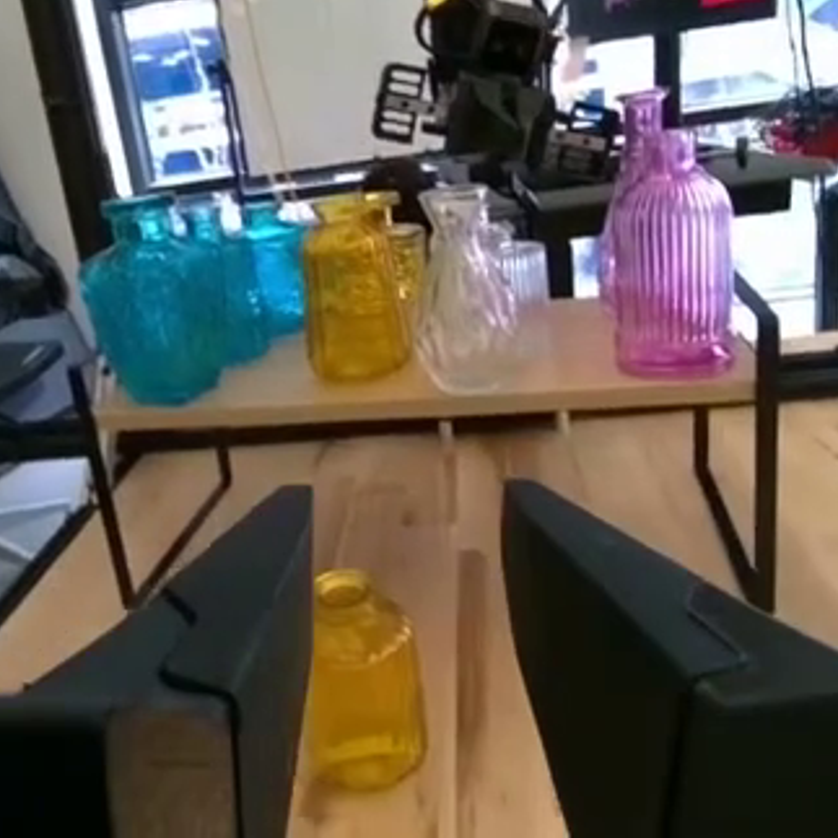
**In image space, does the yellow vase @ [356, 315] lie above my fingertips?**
yes

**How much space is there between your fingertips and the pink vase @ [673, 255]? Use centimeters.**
38.7 cm

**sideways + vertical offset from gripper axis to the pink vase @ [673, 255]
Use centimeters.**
17.2 cm to the right, 4.3 cm down

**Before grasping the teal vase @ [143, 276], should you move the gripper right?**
no

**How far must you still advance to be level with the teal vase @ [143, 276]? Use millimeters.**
399 mm

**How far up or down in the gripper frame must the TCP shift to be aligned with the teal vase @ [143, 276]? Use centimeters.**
6.8 cm down

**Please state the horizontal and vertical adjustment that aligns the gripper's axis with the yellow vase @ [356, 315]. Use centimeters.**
0.6 cm to the right, 9.0 cm down

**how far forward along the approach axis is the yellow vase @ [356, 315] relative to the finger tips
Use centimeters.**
39.2 cm

